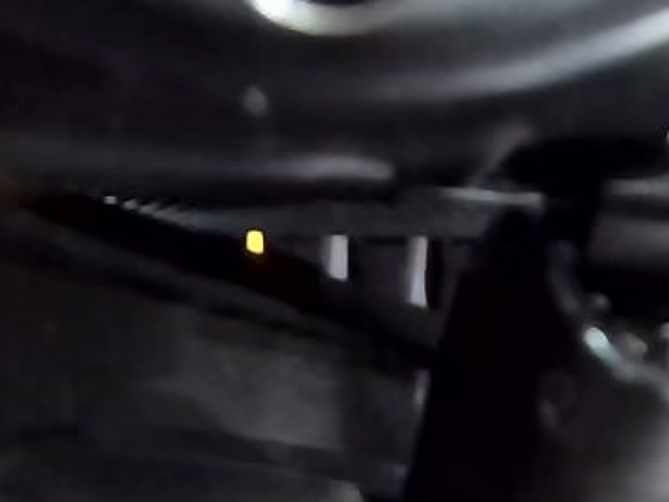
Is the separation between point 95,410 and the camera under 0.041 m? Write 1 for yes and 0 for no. 0
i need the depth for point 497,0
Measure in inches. about 1.9 in
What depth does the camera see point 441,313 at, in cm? about 9.2 cm
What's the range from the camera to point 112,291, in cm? about 8.9 cm
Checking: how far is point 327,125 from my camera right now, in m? about 0.054 m
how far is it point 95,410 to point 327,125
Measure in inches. about 2.6 in
